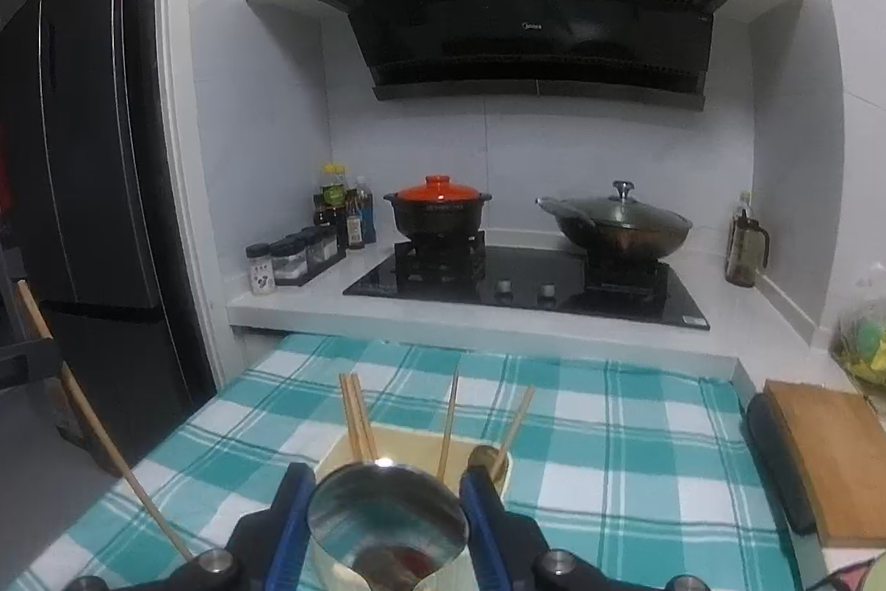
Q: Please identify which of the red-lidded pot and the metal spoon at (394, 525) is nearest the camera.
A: the metal spoon
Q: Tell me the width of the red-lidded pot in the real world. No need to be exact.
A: 20 cm
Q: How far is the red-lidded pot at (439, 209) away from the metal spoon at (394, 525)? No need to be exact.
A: 90 cm
